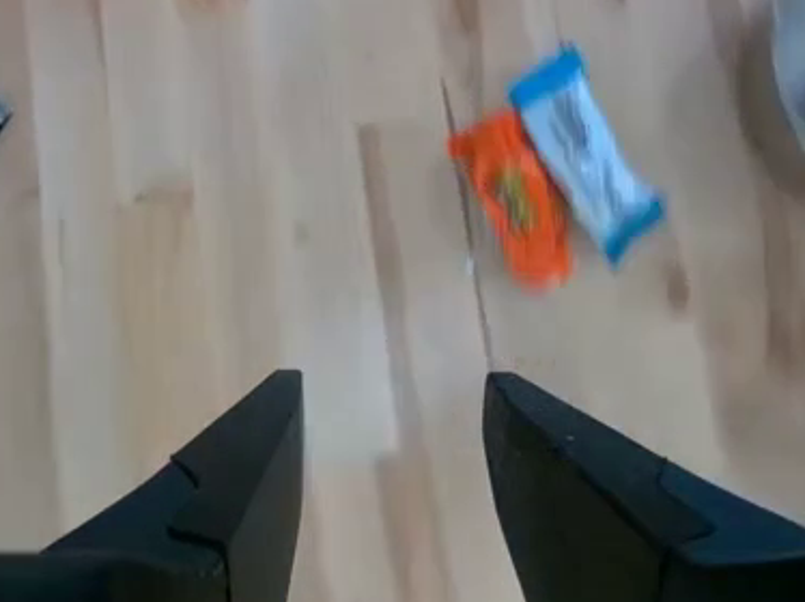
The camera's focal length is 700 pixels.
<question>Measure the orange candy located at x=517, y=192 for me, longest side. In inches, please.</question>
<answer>about 3.1 in</answer>
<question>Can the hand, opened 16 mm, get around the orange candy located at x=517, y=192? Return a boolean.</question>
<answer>false</answer>
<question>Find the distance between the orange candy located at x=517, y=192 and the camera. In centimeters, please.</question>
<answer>about 29.9 cm</answer>
